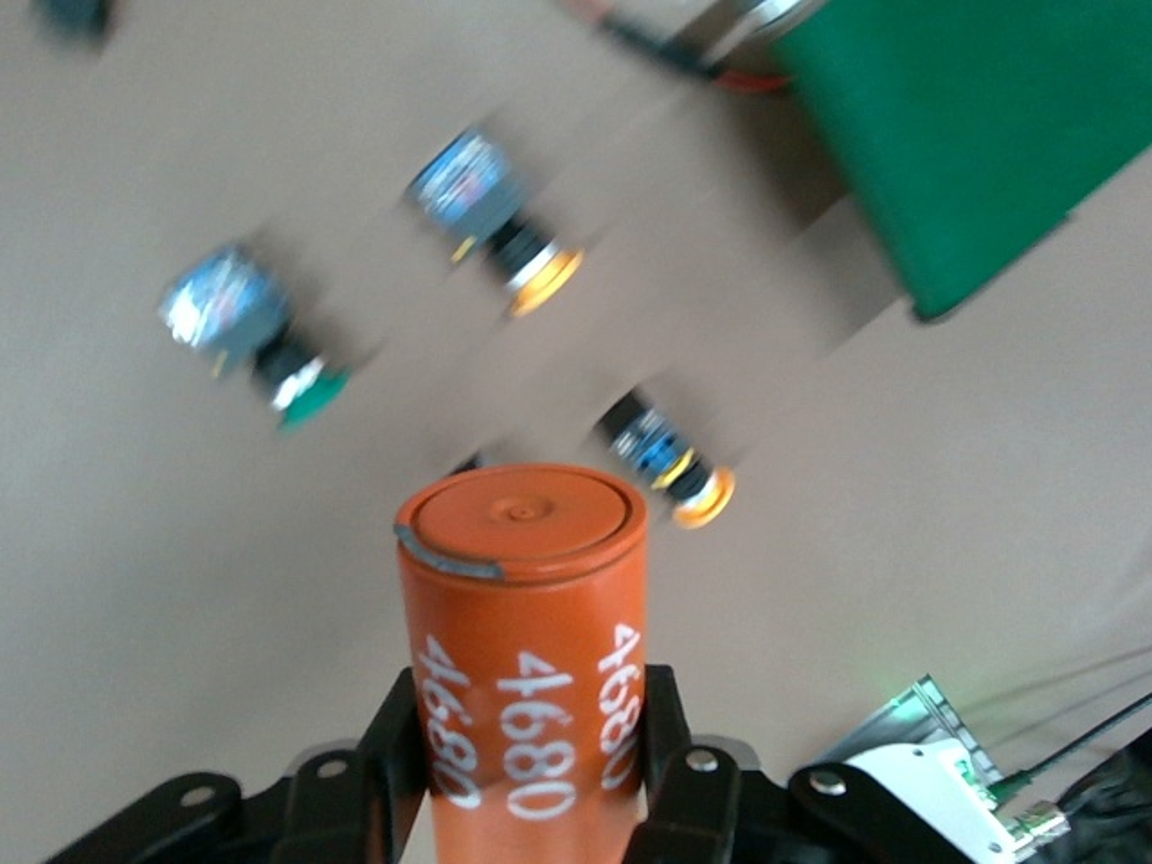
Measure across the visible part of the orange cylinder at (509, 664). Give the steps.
Physical size ≈ 4.2 cm
Opposite edges: (413, 664), (643, 664)
Size in the image = 643 - 413 = 230 px
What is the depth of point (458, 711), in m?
0.120
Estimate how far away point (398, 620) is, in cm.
40.9
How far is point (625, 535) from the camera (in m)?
0.119
